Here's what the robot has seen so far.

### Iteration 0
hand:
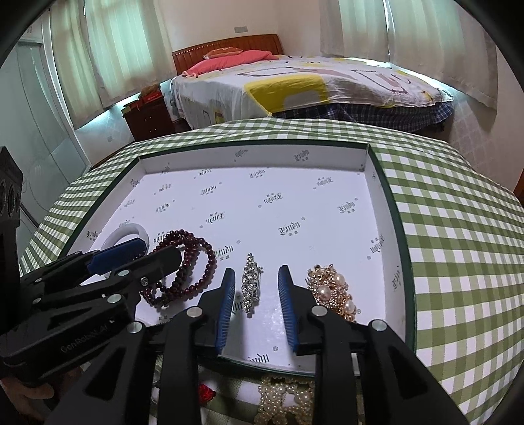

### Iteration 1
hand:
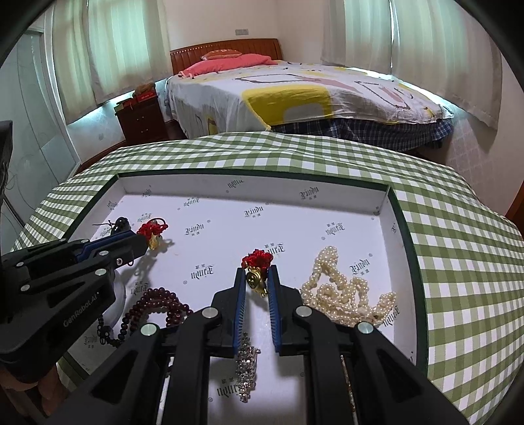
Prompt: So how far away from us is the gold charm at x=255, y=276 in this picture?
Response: About 120 millimeters

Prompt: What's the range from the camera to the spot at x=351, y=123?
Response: About 445 millimeters

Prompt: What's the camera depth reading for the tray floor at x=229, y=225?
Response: About 184 millimeters

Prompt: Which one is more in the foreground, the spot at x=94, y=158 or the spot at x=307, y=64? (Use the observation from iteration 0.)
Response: The spot at x=307, y=64

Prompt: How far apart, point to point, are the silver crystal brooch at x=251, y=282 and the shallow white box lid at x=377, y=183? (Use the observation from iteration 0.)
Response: About 143 millimeters

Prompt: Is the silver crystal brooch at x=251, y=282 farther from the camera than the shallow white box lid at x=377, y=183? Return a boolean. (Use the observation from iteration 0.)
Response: False

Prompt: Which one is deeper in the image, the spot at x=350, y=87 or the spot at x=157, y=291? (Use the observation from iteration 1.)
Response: The spot at x=350, y=87

